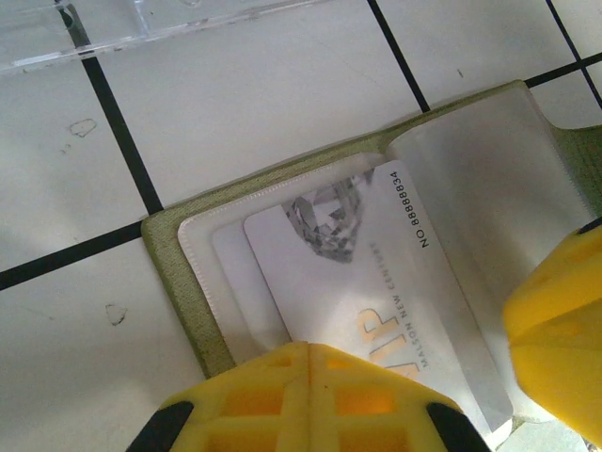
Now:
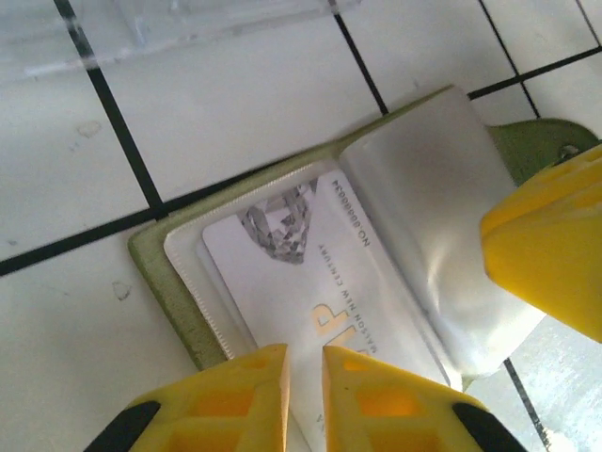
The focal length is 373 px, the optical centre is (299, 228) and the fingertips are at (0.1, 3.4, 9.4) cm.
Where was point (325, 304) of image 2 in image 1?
[373, 309]
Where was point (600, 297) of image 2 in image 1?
out of view
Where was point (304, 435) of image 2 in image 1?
out of view
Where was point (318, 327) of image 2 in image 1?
[363, 333]
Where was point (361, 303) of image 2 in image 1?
[413, 311]
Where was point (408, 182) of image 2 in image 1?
[467, 181]
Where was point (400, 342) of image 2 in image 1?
[454, 357]
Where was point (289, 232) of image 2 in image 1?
[338, 227]
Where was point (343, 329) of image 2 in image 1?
[392, 337]
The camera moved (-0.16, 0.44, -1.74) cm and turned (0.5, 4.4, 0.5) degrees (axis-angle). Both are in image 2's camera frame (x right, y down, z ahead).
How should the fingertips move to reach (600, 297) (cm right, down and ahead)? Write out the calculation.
Match in image 1: out of view, so can't triangulate
Estimated depth ≈ 8.1 cm
Right of the camera = (x − centre x) × depth ÷ focal length = (600 − 299) × 8.1 ÷ 373 = 6.5 cm
Down from the camera = (y − centre y) × depth ÷ focal length = (297 − 228) × 8.1 ÷ 373 = 1.5 cm
From the fingertips = (right, down, depth) − fingertips = (6.5, 1.5, 8.1) − (0.1, 3.4, 9.4) = (6.4, -1.9, -1.3) cm
Would closing now pinch that exact spot? no
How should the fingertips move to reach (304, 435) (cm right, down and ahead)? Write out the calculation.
Match in image 1: out of view, so can't triangulate
Estimated depth ≈ 10.6 cm
Right of the camera = (x − centre x) × depth ÷ focal length = (304 − 299) × 10.6 ÷ 373 = 0.1 cm
Down from the camera = (y − centre y) × depth ÷ focal length = (435 − 228) × 10.6 ÷ 373 = 5.9 cm
From the fingertips = (right, down, depth) − fingertips = (0.1, 5.9, 10.6) − (0.1, 3.4, 9.4) = (0.0, 2.5, 1.2) cm
Would closing now pinch that exact spot? no
